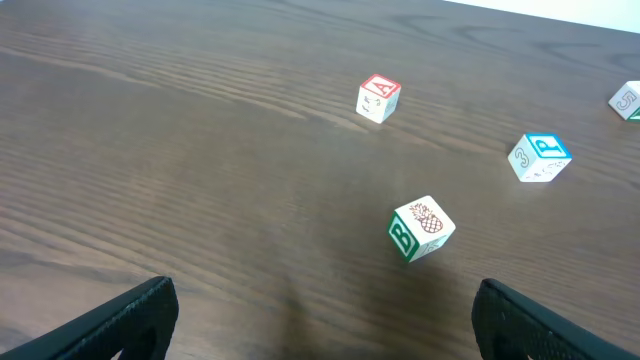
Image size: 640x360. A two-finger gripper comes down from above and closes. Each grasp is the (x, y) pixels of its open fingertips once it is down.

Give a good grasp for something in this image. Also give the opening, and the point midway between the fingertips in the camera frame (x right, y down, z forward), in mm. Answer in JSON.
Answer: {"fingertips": [[354, 94], [399, 117]], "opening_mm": 53, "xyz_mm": [53, -75, 322]}

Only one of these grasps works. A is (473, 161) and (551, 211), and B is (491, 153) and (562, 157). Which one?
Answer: B

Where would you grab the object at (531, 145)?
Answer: [[493, 144], [567, 194]]

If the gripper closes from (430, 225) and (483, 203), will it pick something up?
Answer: No

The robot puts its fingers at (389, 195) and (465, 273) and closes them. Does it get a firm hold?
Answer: Yes

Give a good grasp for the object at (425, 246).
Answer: [[390, 200], [456, 269]]

